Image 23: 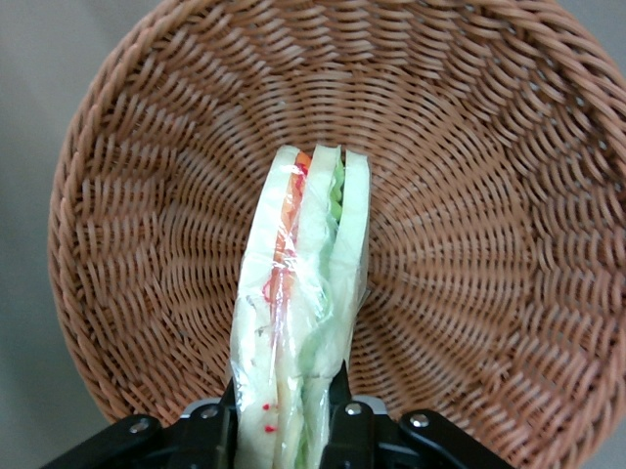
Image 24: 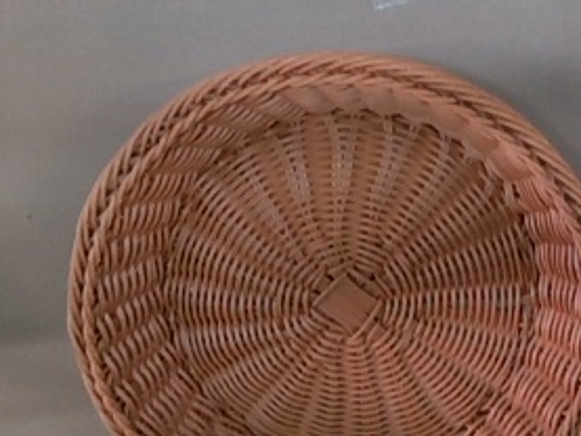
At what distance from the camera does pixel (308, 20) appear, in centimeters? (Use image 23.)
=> about 18.7 cm
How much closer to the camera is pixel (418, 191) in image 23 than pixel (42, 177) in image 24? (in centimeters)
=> 29.5 cm
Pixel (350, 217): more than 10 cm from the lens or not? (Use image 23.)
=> yes
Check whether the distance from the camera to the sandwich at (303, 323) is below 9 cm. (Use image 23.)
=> no
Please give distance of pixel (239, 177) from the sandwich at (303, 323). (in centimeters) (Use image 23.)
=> about 11.5 cm
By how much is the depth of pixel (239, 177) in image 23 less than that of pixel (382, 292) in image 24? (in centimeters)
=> 26.2 cm
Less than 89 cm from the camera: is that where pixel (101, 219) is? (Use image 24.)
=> yes
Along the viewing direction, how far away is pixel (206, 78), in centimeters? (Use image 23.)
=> about 20.2 cm
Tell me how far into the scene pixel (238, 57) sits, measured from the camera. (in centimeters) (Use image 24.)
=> about 46.8 cm
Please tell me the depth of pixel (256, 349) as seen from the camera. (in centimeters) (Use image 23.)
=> about 13.0 cm
